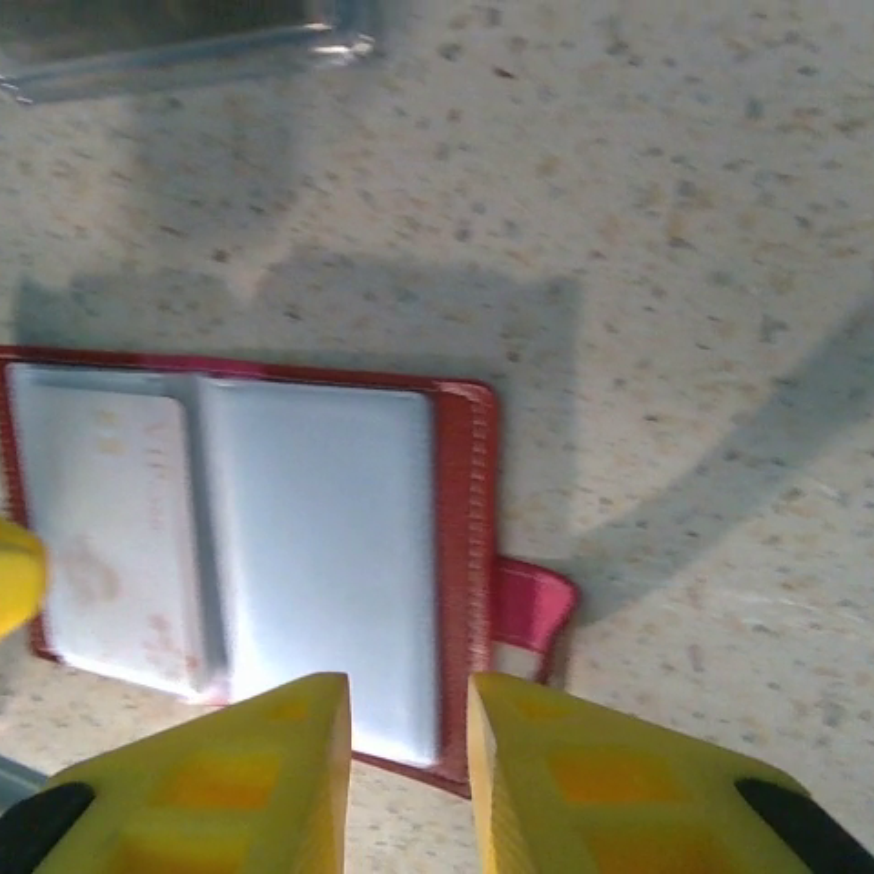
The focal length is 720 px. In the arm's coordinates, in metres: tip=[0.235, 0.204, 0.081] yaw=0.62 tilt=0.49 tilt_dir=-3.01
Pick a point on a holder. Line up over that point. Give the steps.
Holder: pixel (323, 547)
Spot straight below the gripper: (546, 532)
Gap right in the picture ≈ -0.051 m
Gap up in the picture ≈ -0.008 m
Picture right, in the arm's axes = (cos(yaw), sin(yaw)) = (cos(0.62), sin(0.62)) = (0.814, 0.581)
Picture up, in the arm's axes = (-sin(yaw), cos(yaw)) = (-0.581, 0.814)
Move = gap right · picture right + gap up · picture up = -0.051 · (0.814, 0.581) + (-0.008) · (-0.581, 0.814) = (-0.037, -0.036) m
New position = tip + move = (0.235, 0.204) + (-0.037, -0.036) = (0.198, 0.168) m
Length of the move = √((-0.037)² + (-0.036)²) = 0.052 m
Lined up already (within 0.02 m)? 0.052 ≥ 0.02, so no
